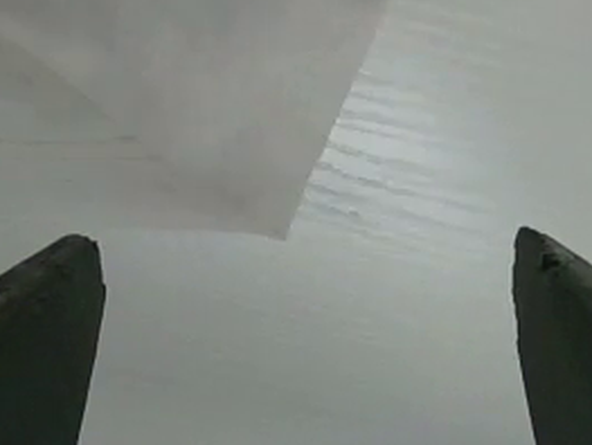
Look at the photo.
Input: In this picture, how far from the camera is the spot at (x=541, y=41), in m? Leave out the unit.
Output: 0.197
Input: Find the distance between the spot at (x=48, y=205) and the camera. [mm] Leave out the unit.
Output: 211
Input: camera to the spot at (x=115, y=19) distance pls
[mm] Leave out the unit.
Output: 188
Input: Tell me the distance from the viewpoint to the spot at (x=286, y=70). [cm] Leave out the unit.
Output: 19.7
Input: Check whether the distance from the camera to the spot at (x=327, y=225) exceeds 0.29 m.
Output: no
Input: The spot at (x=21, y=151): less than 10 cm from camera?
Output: no
